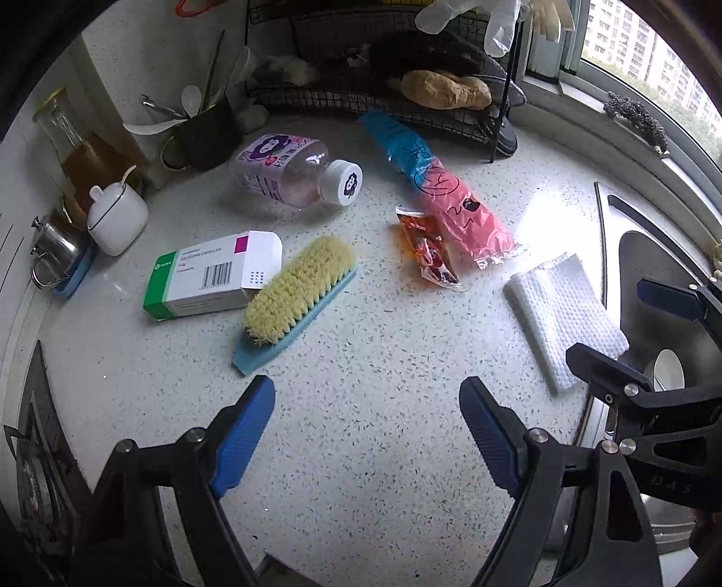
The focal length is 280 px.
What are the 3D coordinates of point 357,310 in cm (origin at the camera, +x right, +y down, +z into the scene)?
(-0.6, 0.5, 19.7)

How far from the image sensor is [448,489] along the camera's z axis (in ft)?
0.451

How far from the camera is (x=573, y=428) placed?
0.141m

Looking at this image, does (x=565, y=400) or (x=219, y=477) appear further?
(x=565, y=400)

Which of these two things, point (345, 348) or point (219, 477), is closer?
point (219, 477)

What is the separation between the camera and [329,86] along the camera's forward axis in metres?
0.283

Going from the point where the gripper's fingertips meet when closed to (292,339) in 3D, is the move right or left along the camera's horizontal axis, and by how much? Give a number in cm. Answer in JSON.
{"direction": "left", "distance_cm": 5.0}

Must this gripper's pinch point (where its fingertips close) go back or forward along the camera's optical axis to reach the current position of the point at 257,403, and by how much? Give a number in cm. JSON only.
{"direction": "back", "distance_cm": 3.3}

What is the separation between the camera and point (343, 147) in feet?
0.955

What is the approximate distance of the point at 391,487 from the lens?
0.142 m

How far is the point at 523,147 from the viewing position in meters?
0.280

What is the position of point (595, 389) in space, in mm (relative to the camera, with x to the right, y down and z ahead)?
(103, 38, 86)

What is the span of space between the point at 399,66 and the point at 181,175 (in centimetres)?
34.0

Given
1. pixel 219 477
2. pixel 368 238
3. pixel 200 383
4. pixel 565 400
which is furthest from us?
pixel 368 238

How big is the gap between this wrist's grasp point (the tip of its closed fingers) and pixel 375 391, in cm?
4.6

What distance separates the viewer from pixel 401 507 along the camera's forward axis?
0.135m

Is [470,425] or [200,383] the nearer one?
[470,425]

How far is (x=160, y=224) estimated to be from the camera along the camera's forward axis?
272 millimetres

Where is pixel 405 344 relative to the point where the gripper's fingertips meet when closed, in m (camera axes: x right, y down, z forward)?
(0.027, -0.007, 0.052)

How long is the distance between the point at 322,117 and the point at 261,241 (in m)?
0.259

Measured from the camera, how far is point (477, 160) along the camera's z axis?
0.267m

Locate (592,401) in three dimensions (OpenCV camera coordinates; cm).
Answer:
(16.8, 7.3, 14.3)

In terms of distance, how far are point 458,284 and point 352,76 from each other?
29.9cm

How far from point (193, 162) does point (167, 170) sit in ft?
0.207

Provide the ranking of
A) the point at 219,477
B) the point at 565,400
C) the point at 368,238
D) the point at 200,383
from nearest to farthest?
the point at 219,477 → the point at 565,400 → the point at 200,383 → the point at 368,238

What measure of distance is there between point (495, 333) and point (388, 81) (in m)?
0.307

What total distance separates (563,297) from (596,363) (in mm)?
105
